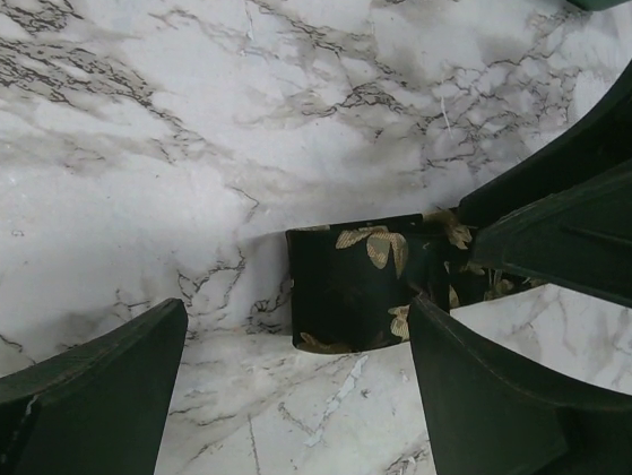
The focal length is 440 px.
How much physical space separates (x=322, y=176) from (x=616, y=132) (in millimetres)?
140

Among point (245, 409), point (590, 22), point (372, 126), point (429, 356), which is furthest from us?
point (590, 22)

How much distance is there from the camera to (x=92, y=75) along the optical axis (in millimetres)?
169

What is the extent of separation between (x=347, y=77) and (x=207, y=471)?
0.659 feet

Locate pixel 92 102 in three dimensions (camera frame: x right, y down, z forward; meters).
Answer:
(-0.085, -0.051, 0.169)

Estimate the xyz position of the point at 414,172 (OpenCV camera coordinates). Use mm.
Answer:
(57, -37, 258)

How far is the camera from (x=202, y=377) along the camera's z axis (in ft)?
0.618

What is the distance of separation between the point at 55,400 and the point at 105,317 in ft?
0.333

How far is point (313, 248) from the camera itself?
0.610 feet

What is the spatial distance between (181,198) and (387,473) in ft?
0.610

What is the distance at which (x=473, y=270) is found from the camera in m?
0.257

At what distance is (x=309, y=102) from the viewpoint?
22.1 centimetres

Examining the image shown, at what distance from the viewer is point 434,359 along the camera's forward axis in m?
0.117

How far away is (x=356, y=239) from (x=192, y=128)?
84 mm

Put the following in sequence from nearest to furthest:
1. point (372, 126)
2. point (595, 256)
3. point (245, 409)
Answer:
point (595, 256)
point (245, 409)
point (372, 126)

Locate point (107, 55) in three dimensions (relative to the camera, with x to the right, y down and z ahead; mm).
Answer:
(-80, -70, 172)

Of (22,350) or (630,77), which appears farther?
(630,77)

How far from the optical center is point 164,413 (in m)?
0.126

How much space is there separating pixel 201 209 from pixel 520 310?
23.9cm

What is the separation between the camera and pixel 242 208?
0.657 ft

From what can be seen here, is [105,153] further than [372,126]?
No

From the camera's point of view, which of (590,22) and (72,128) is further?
(590,22)

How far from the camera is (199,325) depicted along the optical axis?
7.41 inches
